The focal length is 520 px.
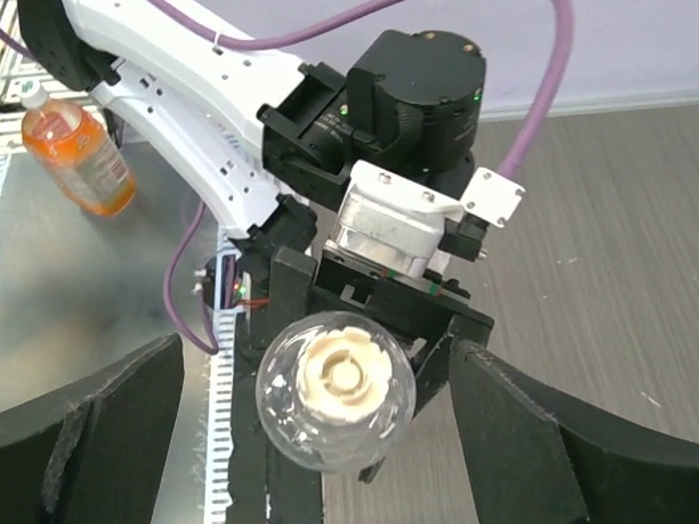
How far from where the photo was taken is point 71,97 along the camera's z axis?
0.83m

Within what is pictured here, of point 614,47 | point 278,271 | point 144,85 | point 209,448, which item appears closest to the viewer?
point 278,271

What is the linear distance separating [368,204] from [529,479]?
138mm

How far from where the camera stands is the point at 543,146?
30.41 inches

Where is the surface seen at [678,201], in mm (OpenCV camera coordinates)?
(440, -81, 720)

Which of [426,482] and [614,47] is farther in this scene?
[614,47]

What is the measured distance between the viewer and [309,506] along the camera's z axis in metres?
0.55

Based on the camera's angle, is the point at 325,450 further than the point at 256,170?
No

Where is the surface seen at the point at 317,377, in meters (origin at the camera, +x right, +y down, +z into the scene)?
(-0.011, 0.039, 0.176)

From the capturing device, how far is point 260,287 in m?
0.66

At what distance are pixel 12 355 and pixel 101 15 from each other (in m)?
0.47

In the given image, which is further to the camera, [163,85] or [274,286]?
[163,85]

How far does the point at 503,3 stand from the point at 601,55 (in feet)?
0.63

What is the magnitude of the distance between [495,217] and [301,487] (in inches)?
17.49

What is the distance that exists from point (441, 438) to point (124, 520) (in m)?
0.52

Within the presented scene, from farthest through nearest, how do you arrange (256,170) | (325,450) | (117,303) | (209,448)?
(117,303), (209,448), (256,170), (325,450)

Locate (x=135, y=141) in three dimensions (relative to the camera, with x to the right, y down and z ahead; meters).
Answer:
(-0.334, -0.187, 0.799)

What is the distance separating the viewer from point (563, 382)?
604 mm

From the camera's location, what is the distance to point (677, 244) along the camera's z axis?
0.69 meters

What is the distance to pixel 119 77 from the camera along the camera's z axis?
0.44 metres

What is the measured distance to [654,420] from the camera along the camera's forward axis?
0.58m

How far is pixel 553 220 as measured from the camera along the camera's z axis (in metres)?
0.71

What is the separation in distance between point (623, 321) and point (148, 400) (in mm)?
644
